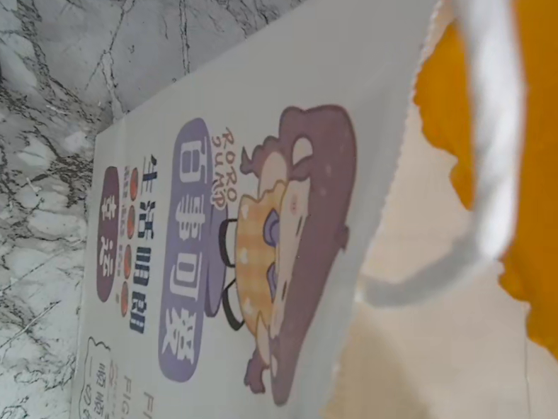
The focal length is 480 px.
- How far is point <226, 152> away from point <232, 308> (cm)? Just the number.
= 4.4
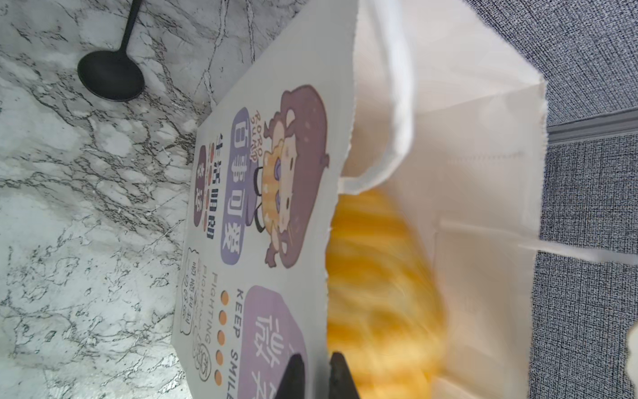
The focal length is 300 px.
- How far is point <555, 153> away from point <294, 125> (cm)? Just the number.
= 86.1
